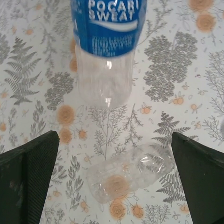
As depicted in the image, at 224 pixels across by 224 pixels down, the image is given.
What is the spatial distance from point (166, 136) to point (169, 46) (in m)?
0.160

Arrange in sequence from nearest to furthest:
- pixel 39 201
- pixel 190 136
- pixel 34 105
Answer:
pixel 39 201, pixel 190 136, pixel 34 105

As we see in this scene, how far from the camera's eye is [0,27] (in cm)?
43.4

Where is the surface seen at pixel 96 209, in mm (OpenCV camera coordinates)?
(-30, 187, 349)

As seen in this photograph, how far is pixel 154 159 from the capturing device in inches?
12.75

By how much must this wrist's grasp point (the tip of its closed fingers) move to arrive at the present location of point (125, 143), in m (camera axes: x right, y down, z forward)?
(0.024, 0.039, 0.190)

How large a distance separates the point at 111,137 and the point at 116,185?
90mm

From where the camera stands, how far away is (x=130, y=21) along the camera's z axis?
0.451 ft

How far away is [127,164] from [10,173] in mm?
272

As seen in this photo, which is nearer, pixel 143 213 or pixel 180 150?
pixel 180 150

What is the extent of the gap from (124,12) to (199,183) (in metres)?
0.122

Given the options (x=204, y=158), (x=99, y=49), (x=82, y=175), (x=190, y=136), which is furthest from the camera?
(x=82, y=175)

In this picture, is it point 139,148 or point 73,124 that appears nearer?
point 139,148

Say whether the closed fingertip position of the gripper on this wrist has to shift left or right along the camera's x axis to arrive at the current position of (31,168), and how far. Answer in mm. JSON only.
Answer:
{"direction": "left", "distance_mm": 48}

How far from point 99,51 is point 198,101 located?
22.2cm

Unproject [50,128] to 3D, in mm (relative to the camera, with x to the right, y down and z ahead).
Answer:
(-130, 35, 384)

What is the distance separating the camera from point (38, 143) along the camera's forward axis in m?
0.114

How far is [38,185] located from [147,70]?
276mm

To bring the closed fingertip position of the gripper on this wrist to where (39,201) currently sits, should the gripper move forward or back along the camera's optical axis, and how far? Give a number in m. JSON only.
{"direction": "back", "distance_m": 0.035}

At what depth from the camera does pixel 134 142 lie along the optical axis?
0.335 metres

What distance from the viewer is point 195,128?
308 mm

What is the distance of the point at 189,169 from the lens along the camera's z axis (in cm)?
10.9

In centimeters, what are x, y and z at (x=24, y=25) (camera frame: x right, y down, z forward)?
(-20.0, -19.9, 41.6)

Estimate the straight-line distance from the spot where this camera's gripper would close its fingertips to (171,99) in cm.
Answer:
20.4

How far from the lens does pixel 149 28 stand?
1.107ft

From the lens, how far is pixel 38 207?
0.374ft
